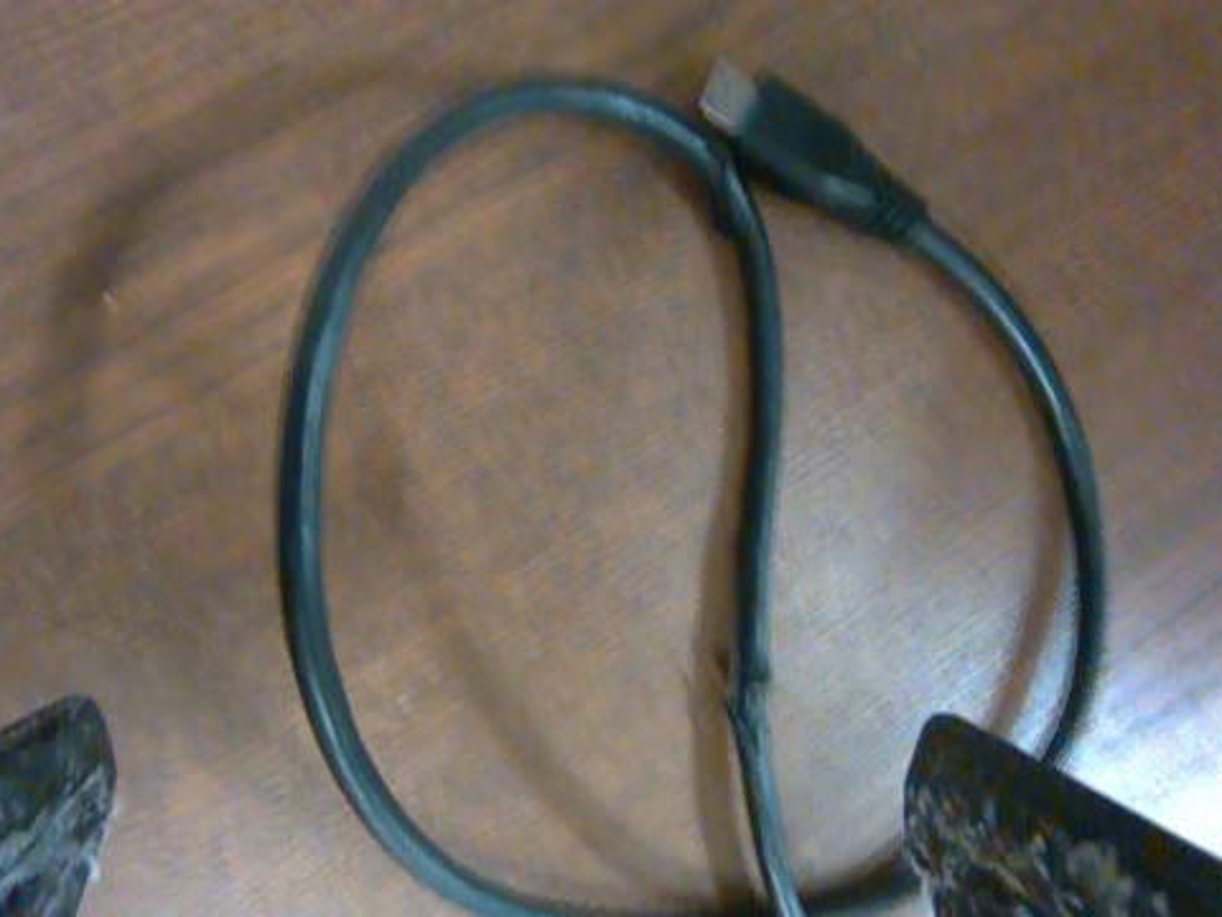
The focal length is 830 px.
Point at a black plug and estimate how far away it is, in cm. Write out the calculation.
Pixel: (798, 149)
Edges: (707, 87), (912, 224)
Size in pixels = √((912 − 707)² + (224 − 87)²) = 247 px
Actual size ≈ 4.5 cm
Distance from the camera = focal length × actual size / size in pixels = 830 × 4.5 / 247 = 15.1 cm
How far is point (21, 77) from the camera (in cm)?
12.7
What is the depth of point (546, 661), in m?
0.150
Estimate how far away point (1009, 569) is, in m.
0.166
